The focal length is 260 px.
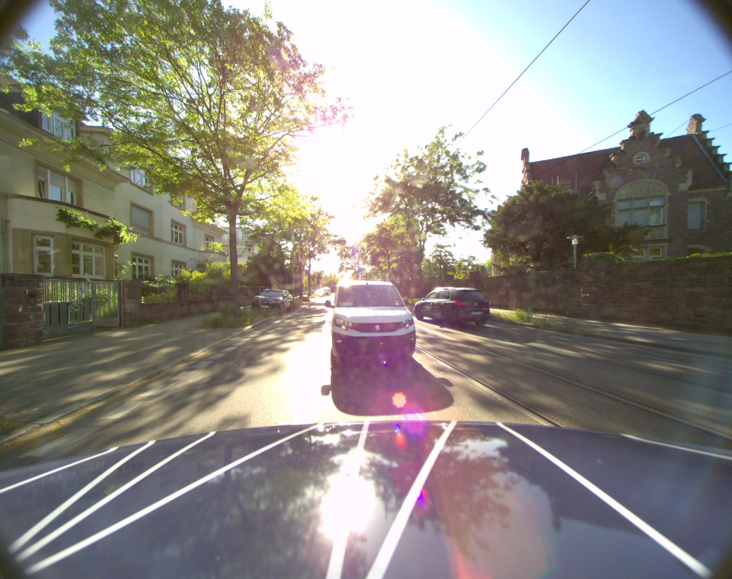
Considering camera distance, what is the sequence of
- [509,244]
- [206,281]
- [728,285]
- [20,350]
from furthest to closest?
[509,244]
[206,281]
[728,285]
[20,350]

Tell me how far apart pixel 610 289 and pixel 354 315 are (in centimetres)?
1104

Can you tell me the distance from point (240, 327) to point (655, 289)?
50.9 feet

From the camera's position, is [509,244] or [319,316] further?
[509,244]

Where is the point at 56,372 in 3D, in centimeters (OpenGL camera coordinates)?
(-610, -157, -505)

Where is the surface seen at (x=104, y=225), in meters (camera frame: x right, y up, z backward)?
(-13.19, 3.33, -12.87)

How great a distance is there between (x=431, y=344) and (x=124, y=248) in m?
19.0

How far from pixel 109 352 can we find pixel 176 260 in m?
17.2

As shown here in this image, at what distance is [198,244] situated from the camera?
79.3ft

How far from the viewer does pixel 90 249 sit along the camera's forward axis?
13607 mm

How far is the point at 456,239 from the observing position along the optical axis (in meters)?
25.2

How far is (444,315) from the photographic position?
10764mm

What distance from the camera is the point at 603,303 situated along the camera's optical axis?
1056 cm

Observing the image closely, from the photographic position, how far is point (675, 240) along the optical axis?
23497 millimetres

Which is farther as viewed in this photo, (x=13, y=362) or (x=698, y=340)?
(x=698, y=340)

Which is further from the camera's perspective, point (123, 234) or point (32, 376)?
point (123, 234)

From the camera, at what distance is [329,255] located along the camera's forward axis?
45.1 metres

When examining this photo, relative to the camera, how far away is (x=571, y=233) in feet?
53.2

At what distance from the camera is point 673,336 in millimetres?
7976

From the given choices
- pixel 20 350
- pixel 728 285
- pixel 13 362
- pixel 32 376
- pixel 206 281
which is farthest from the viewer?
pixel 206 281

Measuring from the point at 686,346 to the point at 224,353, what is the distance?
40.3 ft

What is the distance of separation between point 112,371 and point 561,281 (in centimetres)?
1648

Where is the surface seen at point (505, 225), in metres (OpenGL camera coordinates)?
(10.53, 5.10, -19.69)
